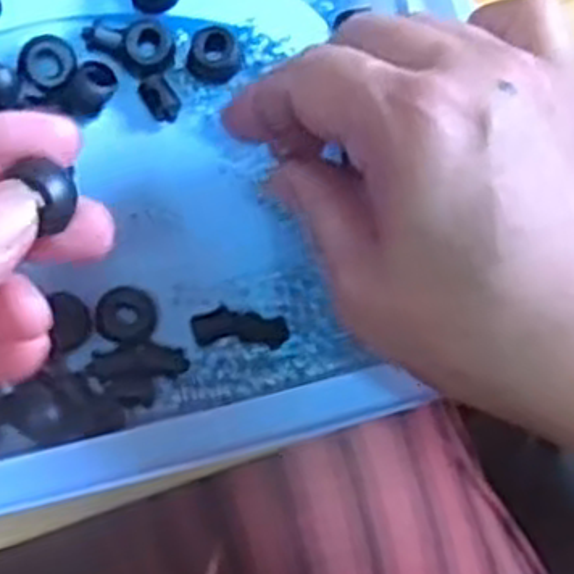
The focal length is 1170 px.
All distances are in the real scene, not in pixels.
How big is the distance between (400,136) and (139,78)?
0.401 ft

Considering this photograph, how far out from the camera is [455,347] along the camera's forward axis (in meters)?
0.28

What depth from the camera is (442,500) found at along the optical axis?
1.424ft

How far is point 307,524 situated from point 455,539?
0.187 ft

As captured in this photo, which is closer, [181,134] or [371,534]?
[181,134]

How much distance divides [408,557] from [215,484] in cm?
7.3

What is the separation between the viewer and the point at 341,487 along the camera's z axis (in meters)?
0.42

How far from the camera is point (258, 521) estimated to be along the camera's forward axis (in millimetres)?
416

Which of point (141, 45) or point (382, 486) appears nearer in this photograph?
point (141, 45)

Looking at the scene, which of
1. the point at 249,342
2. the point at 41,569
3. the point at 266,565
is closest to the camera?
the point at 249,342

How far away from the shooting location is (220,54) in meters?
0.36

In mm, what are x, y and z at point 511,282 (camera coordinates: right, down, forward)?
(50, -1, 270)

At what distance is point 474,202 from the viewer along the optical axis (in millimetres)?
271

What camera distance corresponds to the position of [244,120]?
0.33 meters

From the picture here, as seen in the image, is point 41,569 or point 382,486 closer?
point 382,486

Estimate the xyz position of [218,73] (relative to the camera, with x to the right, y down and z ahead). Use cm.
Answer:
(-2.1, -6.7, 36.4)

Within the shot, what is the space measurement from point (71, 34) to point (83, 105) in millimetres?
25

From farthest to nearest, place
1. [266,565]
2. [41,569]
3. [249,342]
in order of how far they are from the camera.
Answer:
1. [41,569]
2. [266,565]
3. [249,342]

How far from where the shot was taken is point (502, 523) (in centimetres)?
45.7

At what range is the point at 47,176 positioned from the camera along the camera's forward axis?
25.7 centimetres

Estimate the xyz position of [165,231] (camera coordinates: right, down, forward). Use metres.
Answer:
(-0.038, -0.017, 0.359)

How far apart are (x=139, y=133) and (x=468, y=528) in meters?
0.19

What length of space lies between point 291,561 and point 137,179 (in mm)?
149
